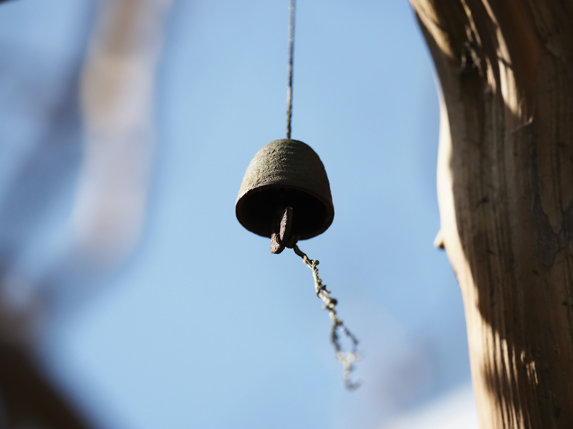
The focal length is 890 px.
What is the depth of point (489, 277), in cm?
60.3
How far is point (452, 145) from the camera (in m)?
0.656
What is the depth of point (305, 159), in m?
0.584
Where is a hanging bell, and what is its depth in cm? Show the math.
Position in the image: (285, 191)
Edges: (279, 252), (287, 139)
Size in pixels = sqrt((287 - 279)^2 + (252 - 139)^2) = 113 px
Real size: about 7.6 cm
Distance = focal length * real size / size in pixels = 890 * 7.6 / 113 = 59.9 cm
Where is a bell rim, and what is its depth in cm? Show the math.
Position in the image: (287, 186)
Edges: (237, 198), (333, 211)
Size in pixels = sqrt((333 - 237)^2 + (211 - 198)^2) = 97 px
Real size: about 6.3 cm
Distance = focal length * real size / size in pixels = 890 * 6.3 / 97 = 57.8 cm
